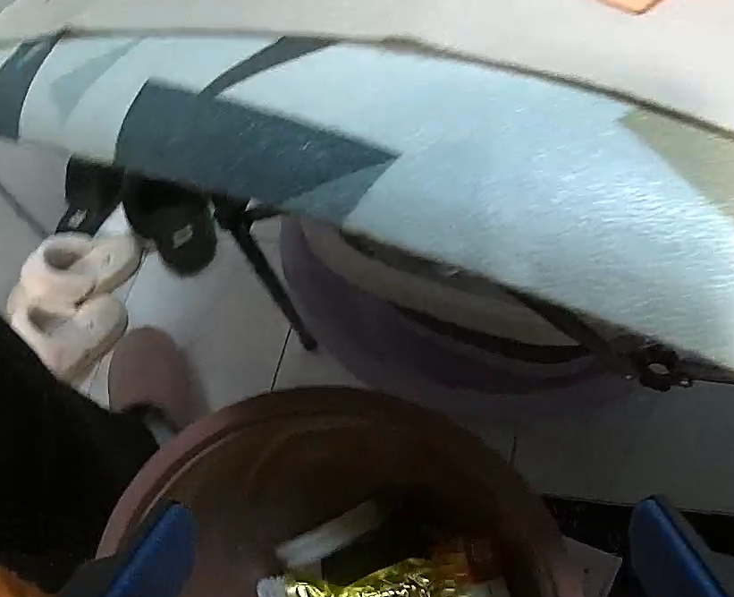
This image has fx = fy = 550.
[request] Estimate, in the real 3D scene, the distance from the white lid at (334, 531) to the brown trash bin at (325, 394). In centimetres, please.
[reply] About 14.8 centimetres
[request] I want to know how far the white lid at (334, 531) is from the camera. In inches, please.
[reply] About 14.7 inches
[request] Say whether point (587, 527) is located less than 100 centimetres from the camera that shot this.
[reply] Yep
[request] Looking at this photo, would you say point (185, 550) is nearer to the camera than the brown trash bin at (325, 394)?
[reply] Yep
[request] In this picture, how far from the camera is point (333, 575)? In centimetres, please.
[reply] About 35.0 centimetres
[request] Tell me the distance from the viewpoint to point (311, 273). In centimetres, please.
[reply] About 54.0 centimetres
